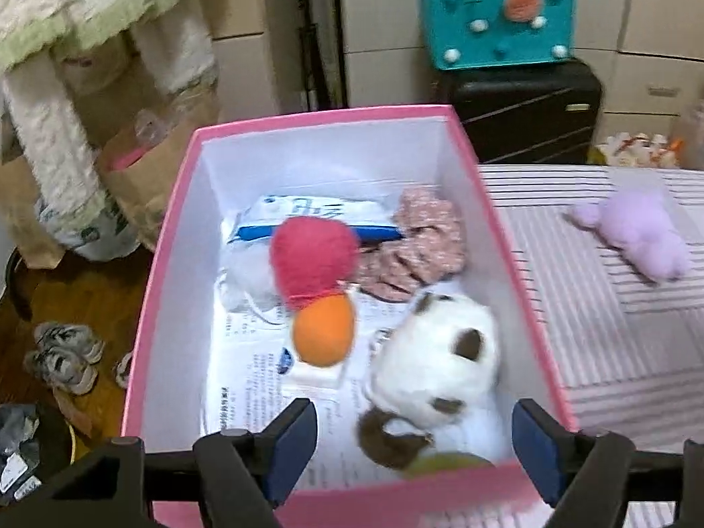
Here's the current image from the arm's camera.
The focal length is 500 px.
Dragging a cursor across the photo from the left edge to the right edge, which would it pass first, the purple plush toy @ (632, 221) or the white plush @ (416, 366)?
the white plush
Which horizontal direction in the image must a gripper holding the purple plush toy @ (632, 221) go to deliver it to the white plush @ (416, 366), left or right?
left
Pulled directly away from the camera, would the purple plush toy @ (632, 221) lead the way ahead of the white plush @ (416, 366)?
yes
